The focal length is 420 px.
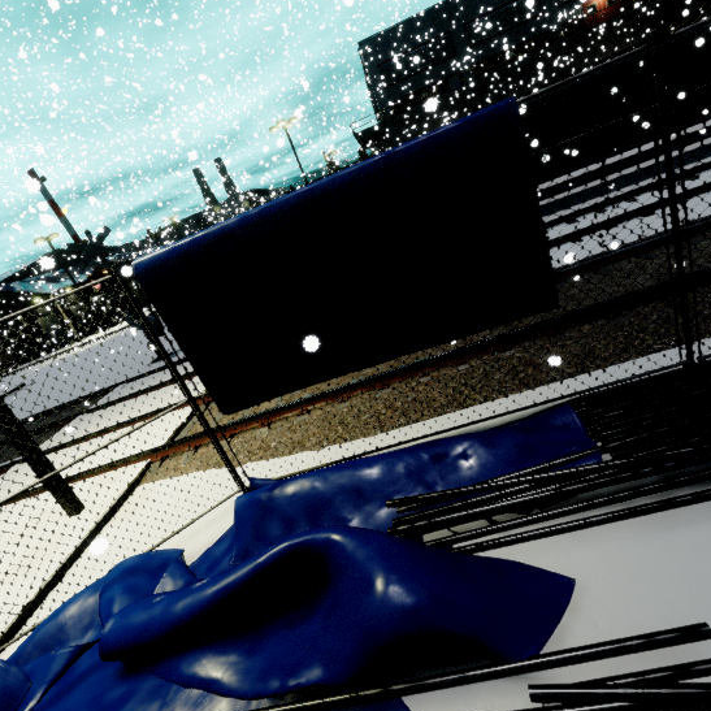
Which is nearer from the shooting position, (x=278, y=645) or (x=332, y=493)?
(x=278, y=645)

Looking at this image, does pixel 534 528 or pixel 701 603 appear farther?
pixel 534 528

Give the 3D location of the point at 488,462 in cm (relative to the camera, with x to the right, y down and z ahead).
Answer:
(133, 107, 419)

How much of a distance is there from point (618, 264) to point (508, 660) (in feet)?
23.5

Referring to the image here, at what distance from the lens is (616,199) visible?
11.3 m

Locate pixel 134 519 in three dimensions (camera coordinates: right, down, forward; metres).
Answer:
(-3.22, 2.39, 6.04)

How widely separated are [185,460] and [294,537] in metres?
4.31

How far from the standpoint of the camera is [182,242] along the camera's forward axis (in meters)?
4.20

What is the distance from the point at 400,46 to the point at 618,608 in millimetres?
46478

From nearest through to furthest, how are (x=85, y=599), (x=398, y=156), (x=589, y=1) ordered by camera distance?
(x=398, y=156) → (x=85, y=599) → (x=589, y=1)

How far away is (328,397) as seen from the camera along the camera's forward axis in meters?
6.79

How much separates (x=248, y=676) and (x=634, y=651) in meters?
2.54

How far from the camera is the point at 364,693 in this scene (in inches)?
104

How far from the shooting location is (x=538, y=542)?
3.31 meters

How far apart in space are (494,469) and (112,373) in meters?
19.5

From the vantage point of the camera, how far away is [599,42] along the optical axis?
3707 cm

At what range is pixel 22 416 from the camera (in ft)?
58.2

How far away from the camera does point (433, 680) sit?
258 centimetres

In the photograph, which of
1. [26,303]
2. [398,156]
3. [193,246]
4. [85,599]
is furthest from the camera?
[26,303]

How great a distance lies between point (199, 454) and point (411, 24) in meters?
44.4

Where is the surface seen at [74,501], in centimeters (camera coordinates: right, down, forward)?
(-444, 231, 654)

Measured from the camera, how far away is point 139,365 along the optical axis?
59.7 feet

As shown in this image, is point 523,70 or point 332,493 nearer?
point 332,493
